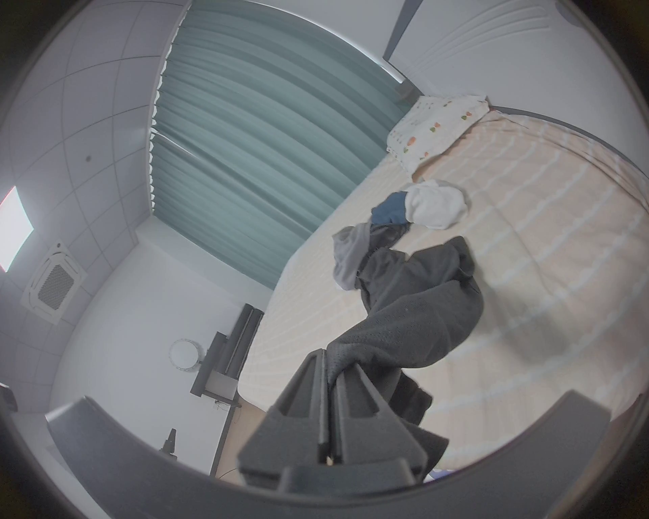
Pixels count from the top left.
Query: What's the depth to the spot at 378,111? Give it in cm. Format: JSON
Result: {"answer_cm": 111}
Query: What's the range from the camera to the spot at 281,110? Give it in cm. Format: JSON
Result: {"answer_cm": 120}
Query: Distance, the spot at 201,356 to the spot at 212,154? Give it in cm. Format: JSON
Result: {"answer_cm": 292}
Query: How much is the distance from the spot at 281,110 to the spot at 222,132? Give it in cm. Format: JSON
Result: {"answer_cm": 69}
